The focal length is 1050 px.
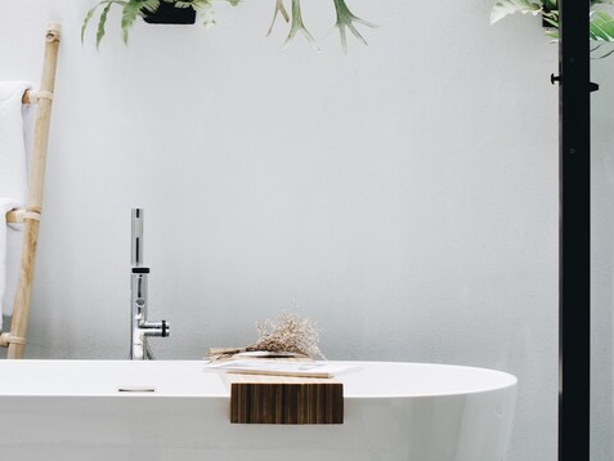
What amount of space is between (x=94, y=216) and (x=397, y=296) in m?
0.92

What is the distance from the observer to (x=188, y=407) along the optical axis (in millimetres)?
1931

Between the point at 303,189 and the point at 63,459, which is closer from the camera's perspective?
the point at 63,459

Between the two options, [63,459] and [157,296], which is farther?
[157,296]

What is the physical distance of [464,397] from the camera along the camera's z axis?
2.06 metres

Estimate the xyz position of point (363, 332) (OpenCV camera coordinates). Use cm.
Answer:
(16, 30, 305)

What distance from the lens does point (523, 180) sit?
10.2 feet

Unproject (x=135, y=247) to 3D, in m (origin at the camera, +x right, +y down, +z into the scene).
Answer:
(-0.48, 0.05, 2.89)

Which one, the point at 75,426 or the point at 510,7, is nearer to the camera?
the point at 75,426

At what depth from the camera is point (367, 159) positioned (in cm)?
310

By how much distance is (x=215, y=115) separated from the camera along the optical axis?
10.2 ft

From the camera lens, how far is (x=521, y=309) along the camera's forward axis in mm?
3060

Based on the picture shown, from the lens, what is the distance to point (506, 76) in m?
3.12

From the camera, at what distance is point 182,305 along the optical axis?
3.06 metres

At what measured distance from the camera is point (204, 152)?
310 cm

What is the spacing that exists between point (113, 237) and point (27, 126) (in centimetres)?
42

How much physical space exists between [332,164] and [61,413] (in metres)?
1.42

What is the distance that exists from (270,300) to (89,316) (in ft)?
1.77

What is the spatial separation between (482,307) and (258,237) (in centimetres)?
67

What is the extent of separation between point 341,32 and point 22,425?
144cm

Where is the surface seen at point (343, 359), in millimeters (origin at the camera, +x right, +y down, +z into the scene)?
(102, 372, 3026)
